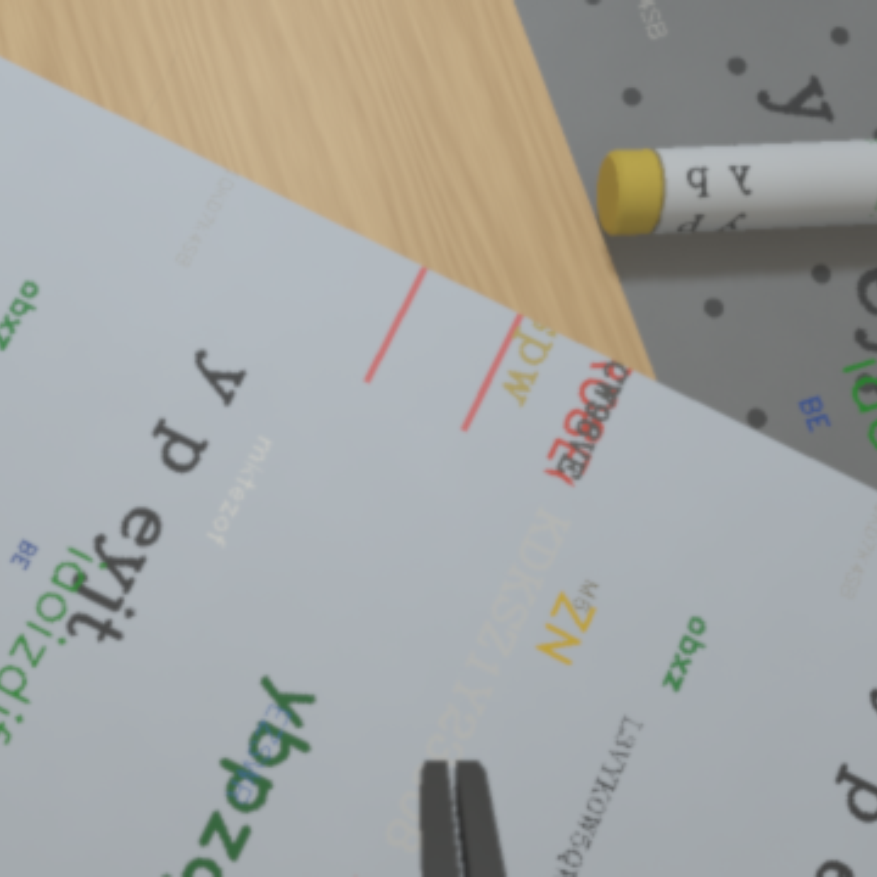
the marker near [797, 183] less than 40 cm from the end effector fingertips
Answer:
Yep.
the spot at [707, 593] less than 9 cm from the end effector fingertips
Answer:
Nope.
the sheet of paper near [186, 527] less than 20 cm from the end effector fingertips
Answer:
Yep.
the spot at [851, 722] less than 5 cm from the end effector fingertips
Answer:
Nope.
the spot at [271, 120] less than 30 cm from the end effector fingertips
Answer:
Yep.
